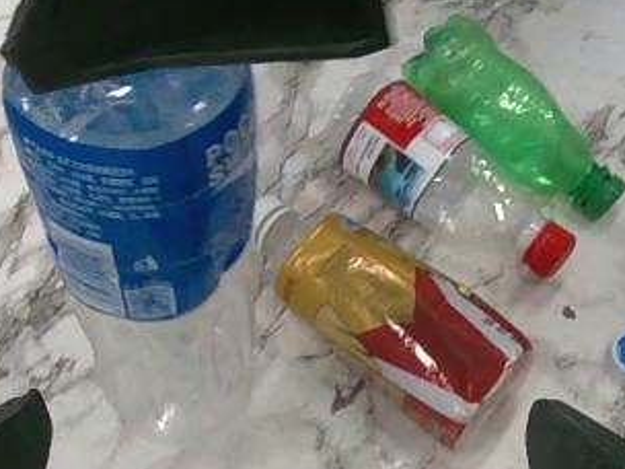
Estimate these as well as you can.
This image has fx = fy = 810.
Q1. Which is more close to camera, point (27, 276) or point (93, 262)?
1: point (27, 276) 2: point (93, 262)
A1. 2

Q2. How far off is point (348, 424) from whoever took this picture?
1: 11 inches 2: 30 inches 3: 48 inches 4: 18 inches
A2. 4

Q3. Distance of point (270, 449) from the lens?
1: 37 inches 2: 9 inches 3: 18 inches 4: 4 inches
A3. 3

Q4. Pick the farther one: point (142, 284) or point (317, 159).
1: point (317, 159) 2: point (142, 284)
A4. 1

